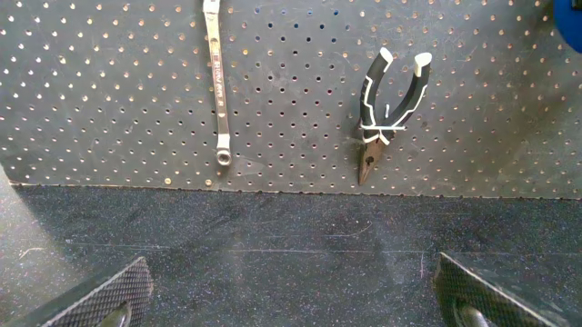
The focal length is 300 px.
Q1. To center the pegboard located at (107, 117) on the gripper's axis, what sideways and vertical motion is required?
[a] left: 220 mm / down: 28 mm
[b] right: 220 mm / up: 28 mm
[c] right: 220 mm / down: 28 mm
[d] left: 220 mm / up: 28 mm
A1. a

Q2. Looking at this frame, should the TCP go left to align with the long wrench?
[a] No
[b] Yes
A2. b

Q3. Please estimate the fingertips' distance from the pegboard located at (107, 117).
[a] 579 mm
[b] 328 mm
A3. b

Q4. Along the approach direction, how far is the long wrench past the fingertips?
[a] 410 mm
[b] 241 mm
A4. b

